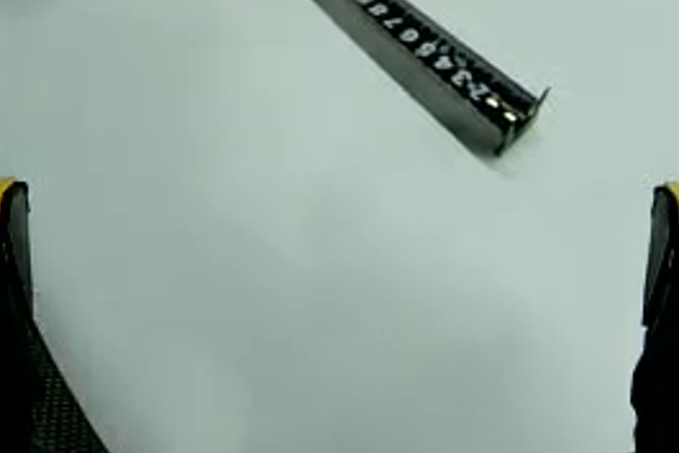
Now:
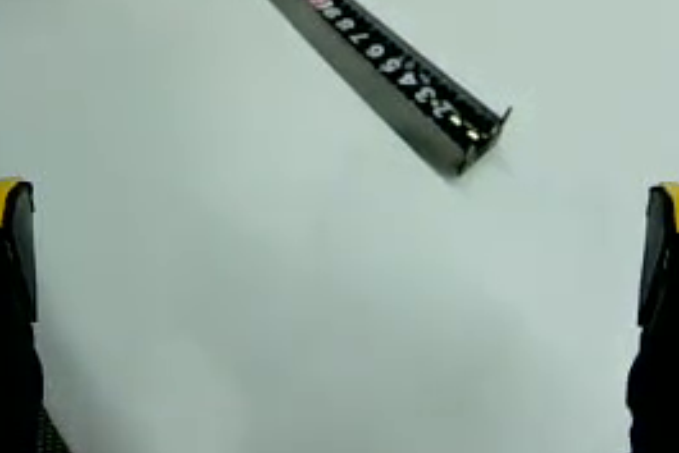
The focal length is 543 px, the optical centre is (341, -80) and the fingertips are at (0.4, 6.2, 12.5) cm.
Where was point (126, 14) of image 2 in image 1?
[151, 3]
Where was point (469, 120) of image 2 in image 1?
[507, 101]
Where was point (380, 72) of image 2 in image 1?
[416, 57]
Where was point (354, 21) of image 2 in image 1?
[387, 6]
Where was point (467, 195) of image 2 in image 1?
[503, 178]
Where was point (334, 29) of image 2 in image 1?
[368, 15]
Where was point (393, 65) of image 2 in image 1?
[428, 49]
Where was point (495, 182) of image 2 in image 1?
[531, 164]
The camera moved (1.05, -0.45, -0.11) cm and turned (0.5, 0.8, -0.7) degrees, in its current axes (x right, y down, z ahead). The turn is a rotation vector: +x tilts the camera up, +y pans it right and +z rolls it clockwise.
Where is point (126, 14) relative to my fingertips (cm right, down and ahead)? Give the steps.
Same point in image 1: (151, 3)
Lens distortion: too large to triangulate
Depth by eye ~ 25.1 cm
Right of the camera ~ -10.6 cm
Down from the camera ~ 4.6 cm
From the fingertips = (right, down, depth) - fingertips = (-10.6, 4.6, 25.1) - (0.4, 6.2, 12.5) = (-11.0, -1.6, 12.6) cm
Would the fingertips close on that exact spot? no
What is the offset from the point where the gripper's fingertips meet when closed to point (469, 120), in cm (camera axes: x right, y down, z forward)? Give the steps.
Same point in image 1: (507, 101)
Lens distortion: too large to triangulate
Depth by eye ~ 19.3 cm
Right of the camera ~ 4.9 cm
Down from the camera ~ 7.6 cm
From the fingertips = (right, down, depth) - fingertips = (4.9, 7.6, 19.3) - (0.4, 6.2, 12.5) = (4.5, 1.4, 6.8) cm
Would the fingertips close on that exact spot? no
